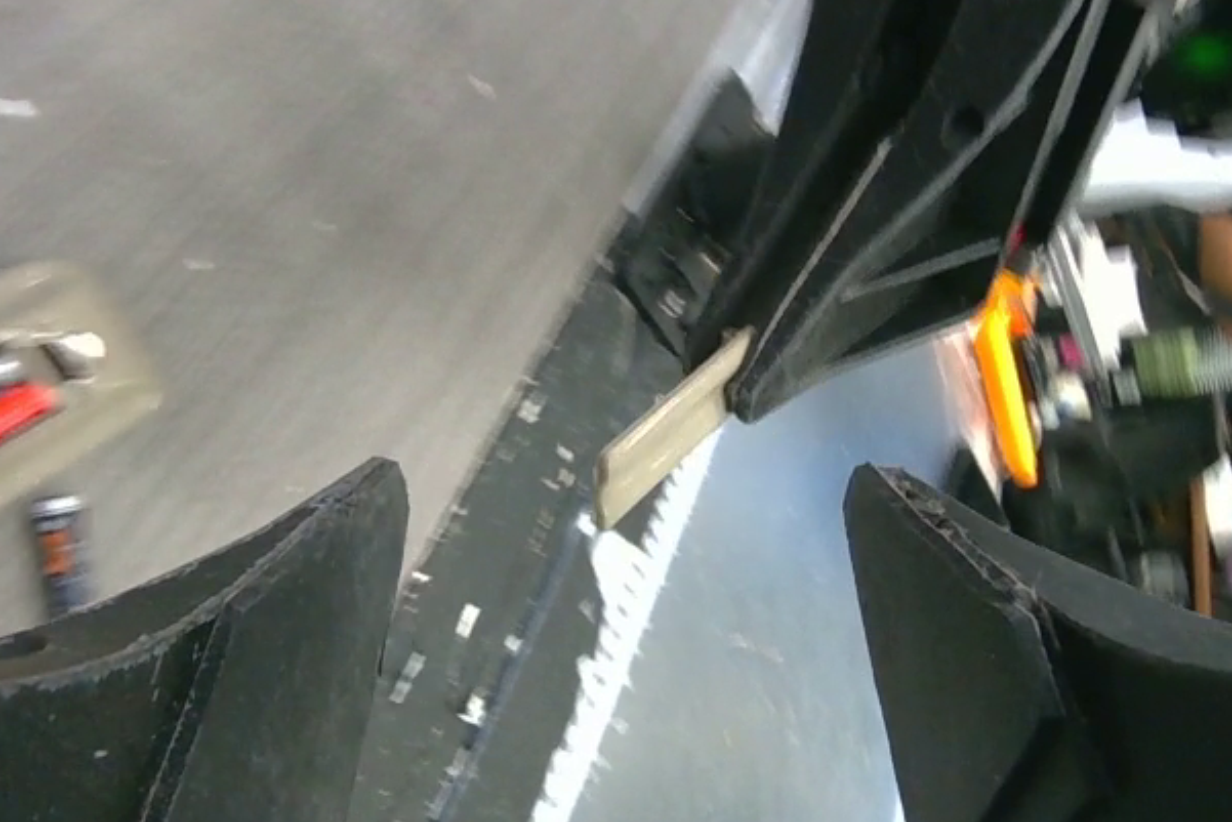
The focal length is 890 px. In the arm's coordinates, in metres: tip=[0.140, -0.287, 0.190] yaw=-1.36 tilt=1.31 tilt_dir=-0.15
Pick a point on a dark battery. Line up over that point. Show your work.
Dark battery: at (58, 513)
Where the gripper would land: (145, 526)
Offset right in the picture ≈ -0.025 m
Offset up in the picture ≈ 0.000 m
Picture right, in the arm's axes = (cos(yaw), sin(yaw)) = (cos(-1.36), sin(-1.36)) = (0.209, -0.978)
Picture up, in the arm's axes = (-sin(yaw), cos(yaw)) = (0.978, 0.209)
Move = offset right × picture right + offset up × picture up = -0.025 × (0.209, -0.978) + 0.000 × (0.978, 0.209) = (-0.005, 0.024) m
Goal = tip + move = (0.140, -0.287) + (-0.005, 0.024) = (0.135, -0.263) m
Length of the move = √((-0.005)² + 0.024²) = 0.025 m
Lined up to begin with (within 0.02 m)? 0.025 ≥ 0.02, so no
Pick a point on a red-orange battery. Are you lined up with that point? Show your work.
Red-orange battery: at (21, 404)
Where the gripper would land: (145, 526)
Offset right in the picture ≈ -0.043 m
Offset up in the picture ≈ 0.025 m
Picture right, in the arm's axes = (cos(yaw), sin(yaw)) = (cos(-1.36), sin(-1.36)) = (0.209, -0.978)
Picture up, in the arm's axes = (-sin(yaw), cos(yaw)) = (0.978, 0.209)
Move = offset right × picture right + offset up × picture up = -0.043 × (0.209, -0.978) + 0.025 × (0.978, 0.209) = (0.015, 0.047) m
Goal = tip + move = (0.140, -0.287) + (0.015, 0.047) = (0.155, -0.240) m
Length of the move = √(0.015² + 0.047²) = 0.049 m
Lined up (within 0.02 m)? 0.049 ≥ 0.02, so no
